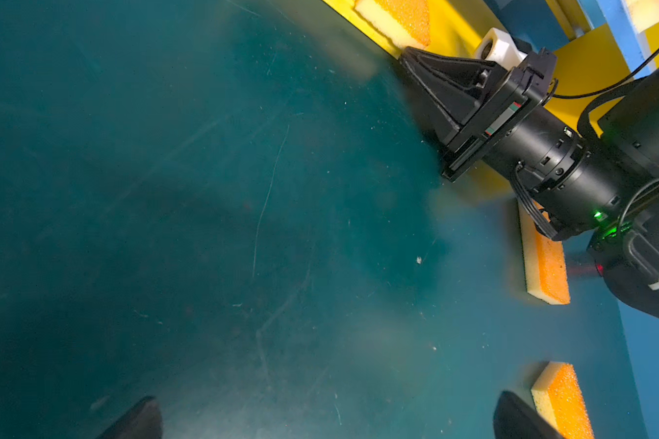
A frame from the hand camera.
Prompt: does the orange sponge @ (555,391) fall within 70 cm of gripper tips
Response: yep

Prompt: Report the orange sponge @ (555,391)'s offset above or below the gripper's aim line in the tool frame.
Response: down 20.2 cm

